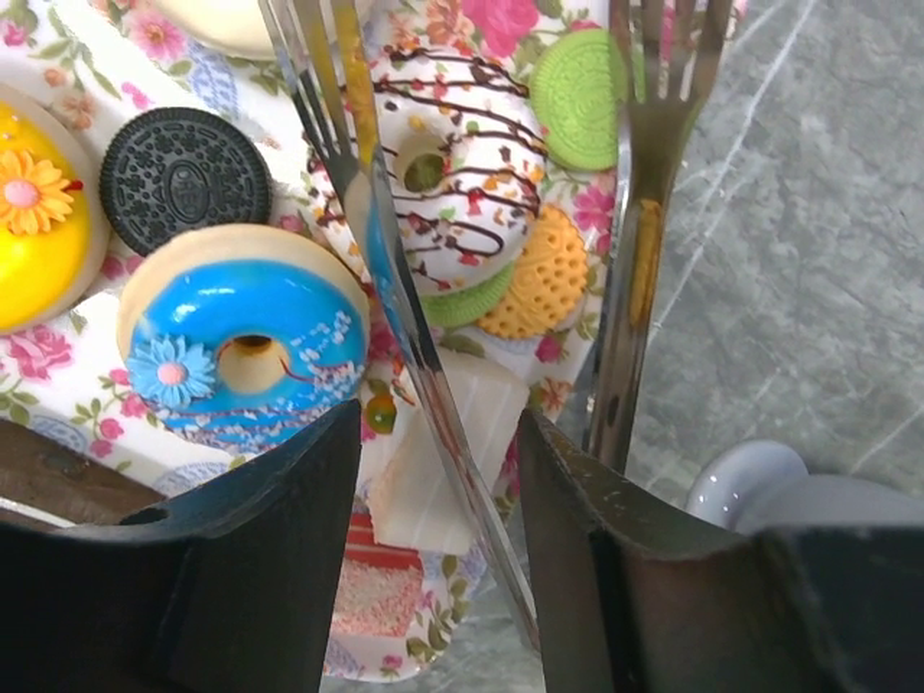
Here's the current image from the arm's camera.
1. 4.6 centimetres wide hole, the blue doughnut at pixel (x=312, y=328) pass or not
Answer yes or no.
No
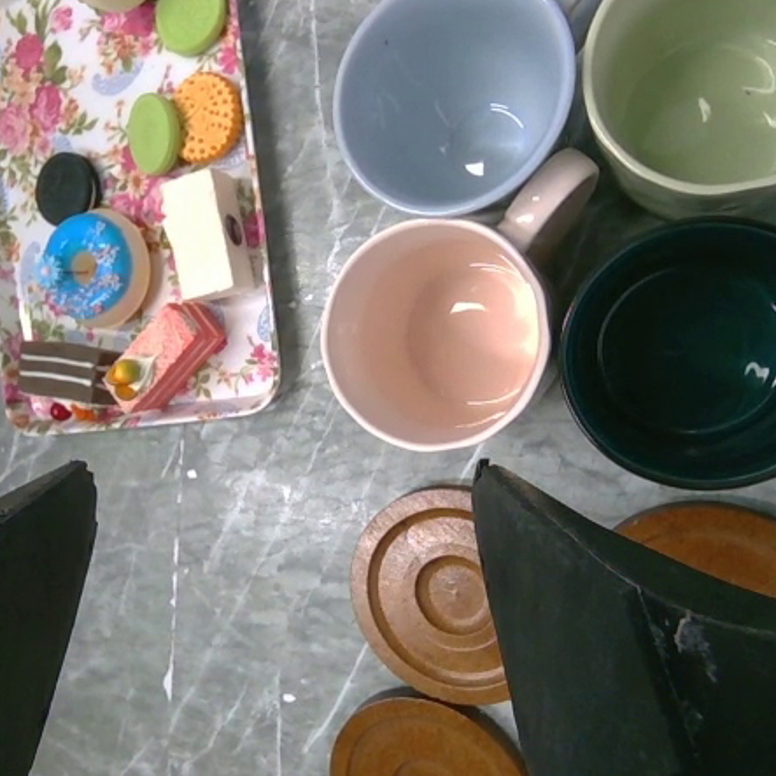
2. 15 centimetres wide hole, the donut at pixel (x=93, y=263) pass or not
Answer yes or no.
Yes
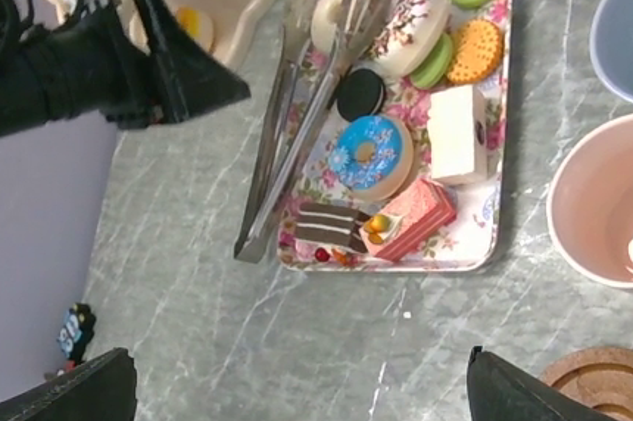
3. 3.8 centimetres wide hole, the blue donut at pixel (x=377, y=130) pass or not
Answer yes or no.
No
